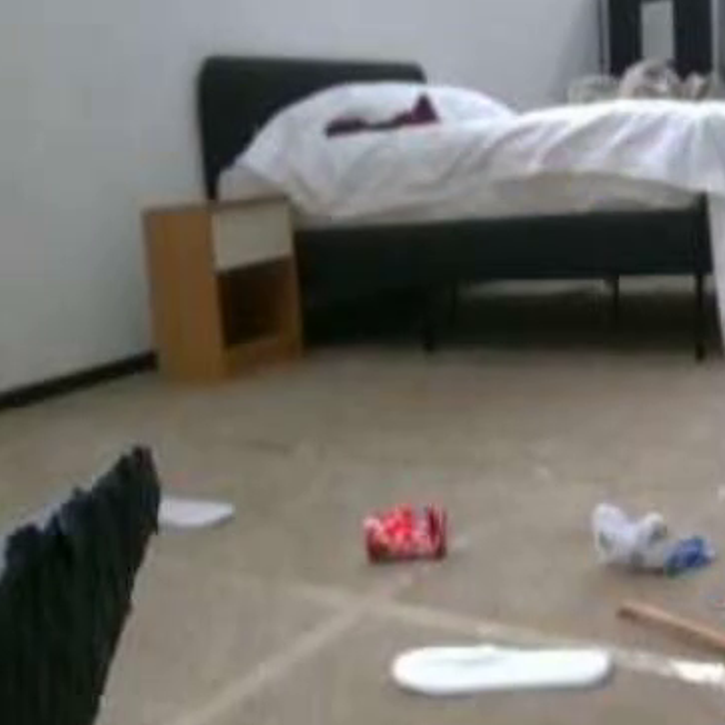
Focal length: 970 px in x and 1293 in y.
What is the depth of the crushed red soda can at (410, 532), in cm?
161.3
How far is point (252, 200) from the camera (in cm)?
327.4
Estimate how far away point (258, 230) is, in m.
3.296
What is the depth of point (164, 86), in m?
3.568
